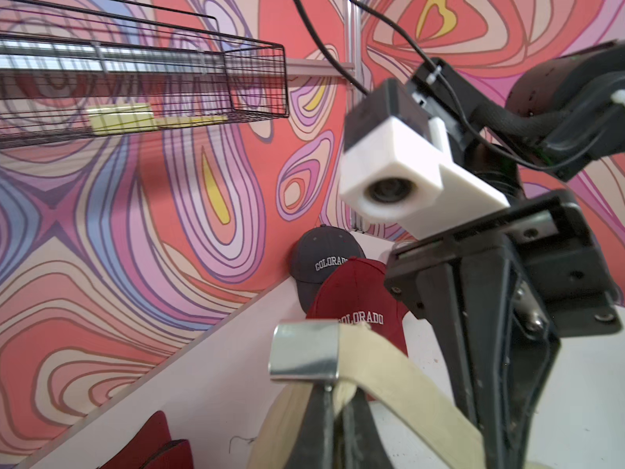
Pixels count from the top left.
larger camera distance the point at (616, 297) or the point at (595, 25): The point at (595, 25)
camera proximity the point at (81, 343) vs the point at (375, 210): The point at (375, 210)
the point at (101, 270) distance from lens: 43.1 cm
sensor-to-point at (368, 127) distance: 10.7 cm
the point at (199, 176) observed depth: 51.5 cm
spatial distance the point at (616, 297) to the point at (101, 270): 56.4 cm
